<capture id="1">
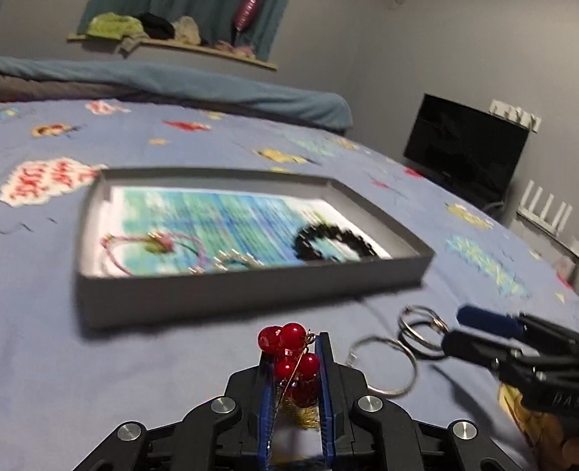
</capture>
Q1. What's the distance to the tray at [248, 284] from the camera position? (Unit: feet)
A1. 0.6 feet

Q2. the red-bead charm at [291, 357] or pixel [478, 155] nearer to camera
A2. The red-bead charm at [291, 357]

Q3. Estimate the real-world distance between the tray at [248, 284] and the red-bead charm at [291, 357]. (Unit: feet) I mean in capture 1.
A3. 0.3 feet

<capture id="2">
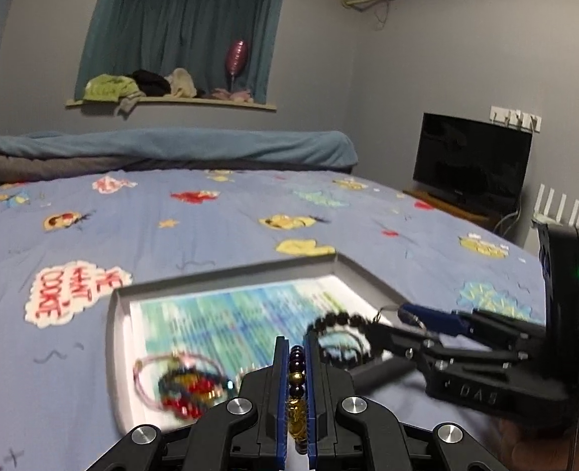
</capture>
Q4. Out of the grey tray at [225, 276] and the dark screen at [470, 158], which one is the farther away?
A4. The dark screen

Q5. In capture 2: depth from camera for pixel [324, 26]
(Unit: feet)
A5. 7.3 feet

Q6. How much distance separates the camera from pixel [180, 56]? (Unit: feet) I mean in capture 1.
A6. 6.2 feet

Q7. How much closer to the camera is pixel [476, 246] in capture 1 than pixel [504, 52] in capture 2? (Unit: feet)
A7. 2.6 feet

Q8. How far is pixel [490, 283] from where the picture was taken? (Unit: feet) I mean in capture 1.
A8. 1.1 feet

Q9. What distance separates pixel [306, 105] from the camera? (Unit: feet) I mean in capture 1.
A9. 4.1 feet

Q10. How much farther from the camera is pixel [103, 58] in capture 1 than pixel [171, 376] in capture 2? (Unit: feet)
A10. 4.5 feet

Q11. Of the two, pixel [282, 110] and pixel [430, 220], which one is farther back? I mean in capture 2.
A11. Pixel [282, 110]

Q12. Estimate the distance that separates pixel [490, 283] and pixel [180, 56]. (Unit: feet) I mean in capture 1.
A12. 7.6 feet

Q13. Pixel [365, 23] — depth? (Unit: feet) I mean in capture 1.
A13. 7.5 feet

